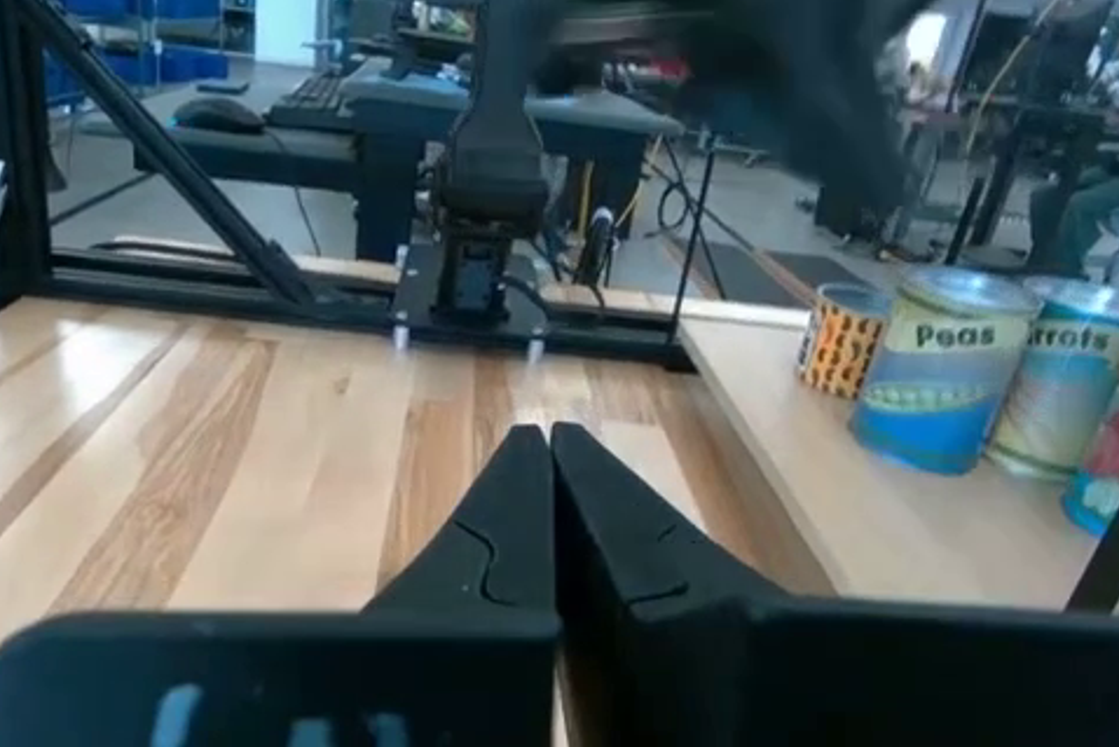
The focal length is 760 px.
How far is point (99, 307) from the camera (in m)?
0.607
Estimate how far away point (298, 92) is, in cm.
116.9
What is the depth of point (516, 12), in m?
0.532
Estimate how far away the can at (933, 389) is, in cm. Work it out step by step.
Actual size ≈ 11.3 cm
Edges: (906, 461), (978, 273)
Size in pixels = √((978 − 906)² + (461 − 273)²) = 201 px
Distance = focal length × actual size / size in pixels = 760 × 11.3 / 201 = 42.7 cm
